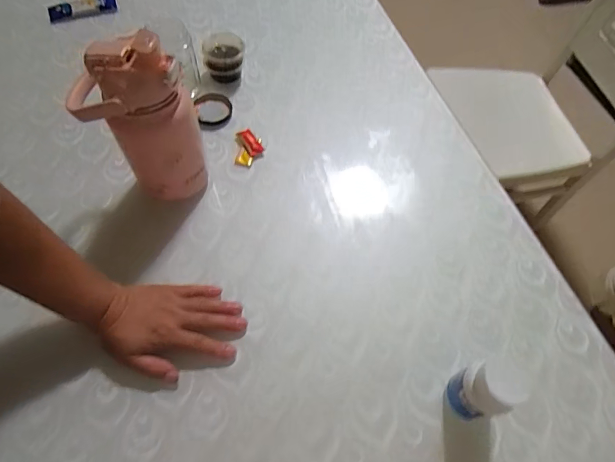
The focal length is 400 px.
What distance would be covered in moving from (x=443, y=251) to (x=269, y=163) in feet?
0.96

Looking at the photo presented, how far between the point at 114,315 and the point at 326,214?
0.30 meters

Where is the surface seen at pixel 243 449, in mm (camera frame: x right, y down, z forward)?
(-68, 231, 427)

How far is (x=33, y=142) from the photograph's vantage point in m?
0.63

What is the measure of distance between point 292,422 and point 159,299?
20.7cm

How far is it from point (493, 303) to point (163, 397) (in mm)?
412

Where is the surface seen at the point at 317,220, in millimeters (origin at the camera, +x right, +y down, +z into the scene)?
(15, -15, 581)

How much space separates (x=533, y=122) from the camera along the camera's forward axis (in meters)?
1.15

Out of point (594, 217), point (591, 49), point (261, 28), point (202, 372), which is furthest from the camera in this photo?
point (594, 217)

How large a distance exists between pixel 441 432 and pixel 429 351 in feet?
0.29

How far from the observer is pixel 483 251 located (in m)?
0.54

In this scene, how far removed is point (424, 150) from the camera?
2.111 ft

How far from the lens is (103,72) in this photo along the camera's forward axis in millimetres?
421

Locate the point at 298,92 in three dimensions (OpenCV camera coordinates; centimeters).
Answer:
(-1.6, -24.9, 72.2)

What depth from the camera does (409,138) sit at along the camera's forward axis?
65.6cm

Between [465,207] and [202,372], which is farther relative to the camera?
[465,207]

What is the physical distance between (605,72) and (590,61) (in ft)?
0.19

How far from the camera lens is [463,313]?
1.638 ft

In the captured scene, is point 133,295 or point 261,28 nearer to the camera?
point 133,295

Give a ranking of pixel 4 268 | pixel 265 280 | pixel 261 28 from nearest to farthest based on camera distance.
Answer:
pixel 4 268, pixel 265 280, pixel 261 28

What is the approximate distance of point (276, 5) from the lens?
2.766 ft

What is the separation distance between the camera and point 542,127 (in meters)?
1.14

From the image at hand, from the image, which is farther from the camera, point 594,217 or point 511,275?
point 594,217
